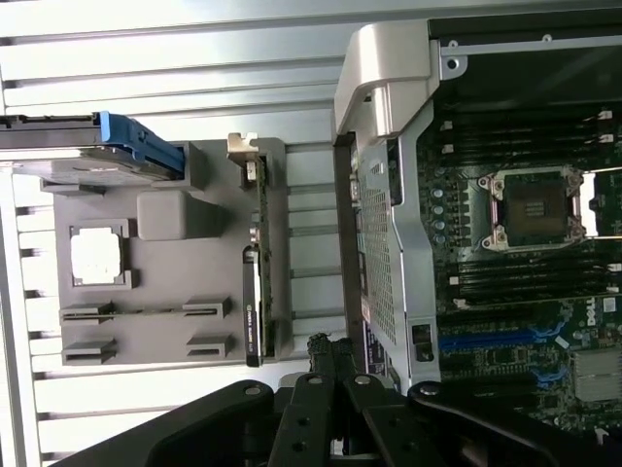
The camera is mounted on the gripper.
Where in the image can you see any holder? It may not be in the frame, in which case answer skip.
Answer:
<165, 218>
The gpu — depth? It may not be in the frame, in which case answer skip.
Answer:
28.7 cm
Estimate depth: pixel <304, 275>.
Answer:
37.0 cm
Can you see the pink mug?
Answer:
no
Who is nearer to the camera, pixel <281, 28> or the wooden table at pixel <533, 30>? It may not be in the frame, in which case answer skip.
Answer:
skip
